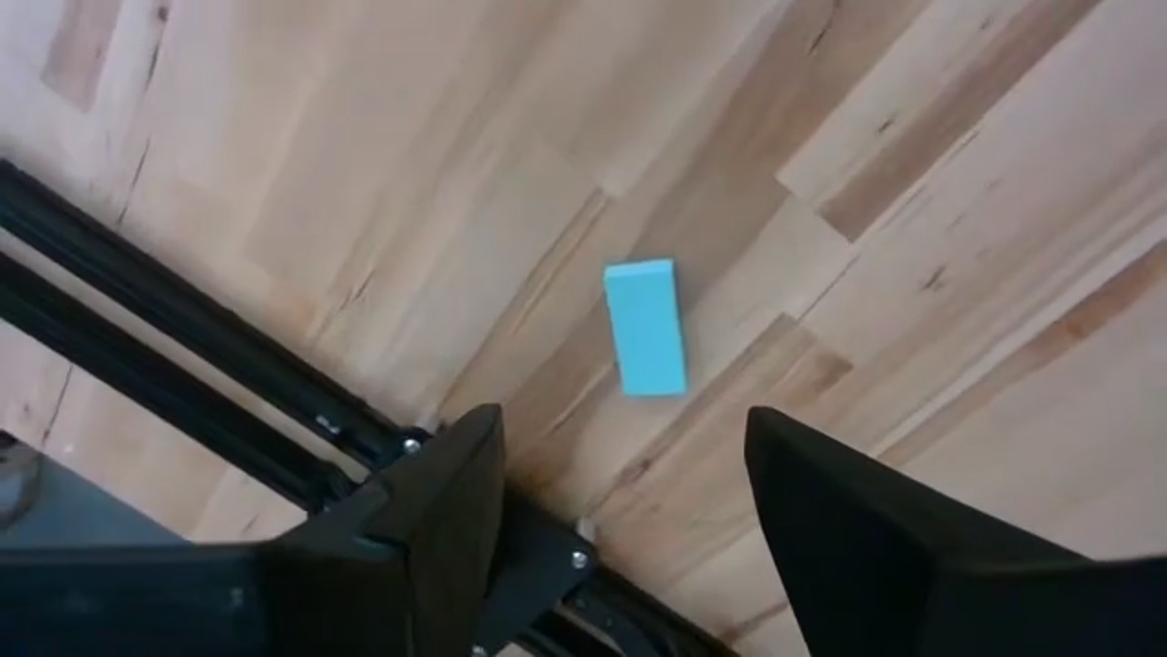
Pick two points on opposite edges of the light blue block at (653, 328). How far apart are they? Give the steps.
Actual size ≈ 2.9 cm
Endpoints: (614, 333), (679, 326)
Apparent size = √((679 - 614)² + (333 - 326)²) = 65 px
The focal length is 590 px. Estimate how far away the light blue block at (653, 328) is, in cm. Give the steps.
Depth = focal length × actual size / apparent size = 590 × 2.9 / 65 = 26.3 cm
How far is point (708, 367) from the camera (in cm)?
28.2
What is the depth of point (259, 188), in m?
0.278
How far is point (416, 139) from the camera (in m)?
0.257
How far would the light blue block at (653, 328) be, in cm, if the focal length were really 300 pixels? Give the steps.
Depth = focal length × actual size / apparent size = 300 × 2.9 / 65 = 13.4 cm
